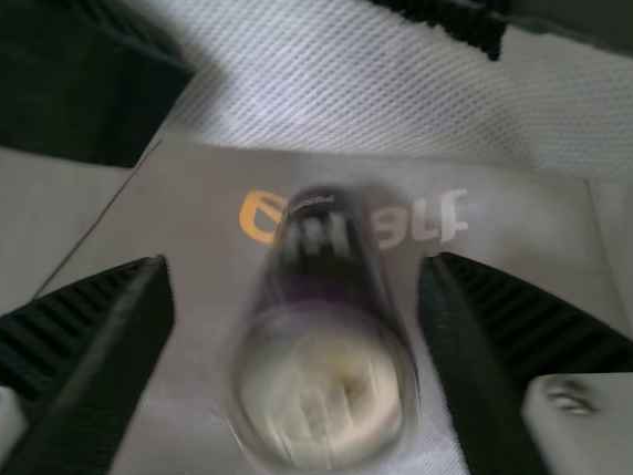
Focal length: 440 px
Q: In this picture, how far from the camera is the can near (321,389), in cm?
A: approx. 10.5 centimetres
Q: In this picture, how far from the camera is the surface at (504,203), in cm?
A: approx. 29.0 centimetres
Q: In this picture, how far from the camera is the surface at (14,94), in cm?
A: approx. 6.1 centimetres
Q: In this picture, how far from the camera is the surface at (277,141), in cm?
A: approx. 9.1 centimetres
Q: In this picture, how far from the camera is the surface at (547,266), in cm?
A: approx. 26.4 centimetres
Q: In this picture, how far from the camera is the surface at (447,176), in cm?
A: approx. 30.5 centimetres
